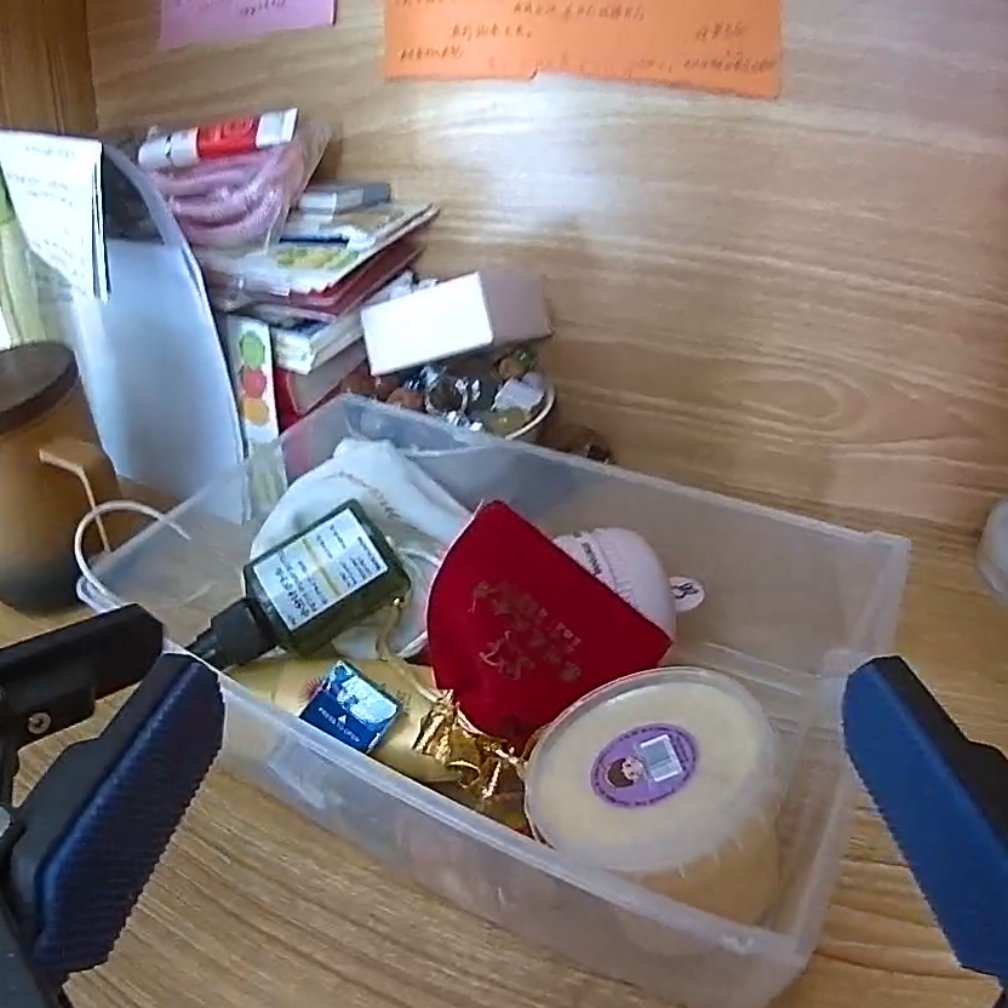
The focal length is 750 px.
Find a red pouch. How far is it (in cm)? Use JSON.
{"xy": [523, 634], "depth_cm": 23.3}
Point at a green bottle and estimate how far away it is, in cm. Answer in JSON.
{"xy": [328, 579], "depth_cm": 25.4}
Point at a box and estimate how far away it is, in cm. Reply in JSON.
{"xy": [799, 601], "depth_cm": 27.5}
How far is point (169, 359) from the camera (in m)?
0.359
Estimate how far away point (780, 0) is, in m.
0.278
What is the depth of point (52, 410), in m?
0.285
